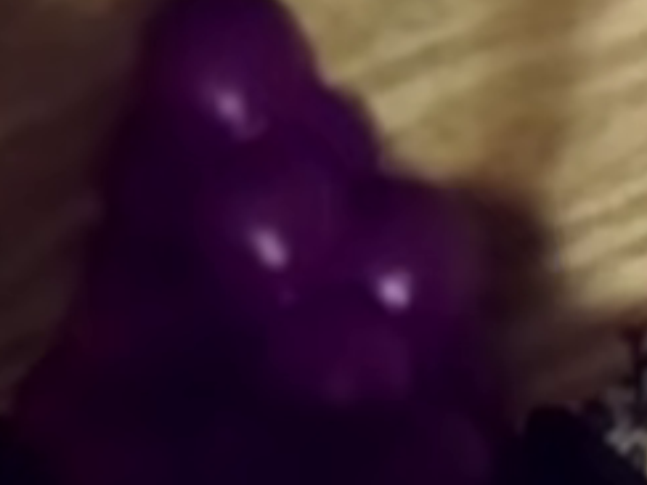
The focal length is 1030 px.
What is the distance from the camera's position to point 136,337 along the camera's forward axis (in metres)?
0.112

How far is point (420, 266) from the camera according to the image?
117 millimetres

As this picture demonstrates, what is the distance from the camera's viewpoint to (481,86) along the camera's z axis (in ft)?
0.464

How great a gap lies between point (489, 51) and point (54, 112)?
2.38 inches

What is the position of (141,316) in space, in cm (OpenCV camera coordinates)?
(-2.0, 0.8, 11.3)

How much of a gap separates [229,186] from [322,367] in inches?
0.87

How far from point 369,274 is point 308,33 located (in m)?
0.039

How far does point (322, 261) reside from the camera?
11.3 cm

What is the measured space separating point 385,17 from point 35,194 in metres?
0.054

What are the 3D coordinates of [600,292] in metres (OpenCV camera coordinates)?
(0.042, 0.008, 0.153)

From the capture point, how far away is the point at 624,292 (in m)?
0.154

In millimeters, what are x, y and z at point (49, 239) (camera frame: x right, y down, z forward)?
(-39, 0, 142)

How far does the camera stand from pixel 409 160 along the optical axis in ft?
0.470

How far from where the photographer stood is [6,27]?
130mm

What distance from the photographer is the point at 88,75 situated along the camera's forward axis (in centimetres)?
13.4

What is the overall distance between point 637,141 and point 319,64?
4.8 centimetres

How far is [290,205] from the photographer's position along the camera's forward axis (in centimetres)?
11.2
